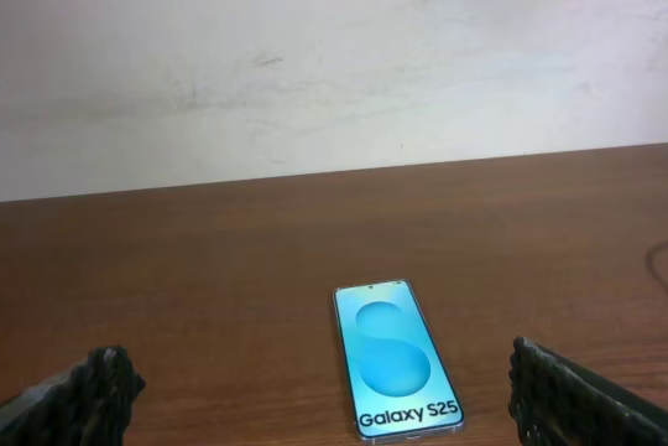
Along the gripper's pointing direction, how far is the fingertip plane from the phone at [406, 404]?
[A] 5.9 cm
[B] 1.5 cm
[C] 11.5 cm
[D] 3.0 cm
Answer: C
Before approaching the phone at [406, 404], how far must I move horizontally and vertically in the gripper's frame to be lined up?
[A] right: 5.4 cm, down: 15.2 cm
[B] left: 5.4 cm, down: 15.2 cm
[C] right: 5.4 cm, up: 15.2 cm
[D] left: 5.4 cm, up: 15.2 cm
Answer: A
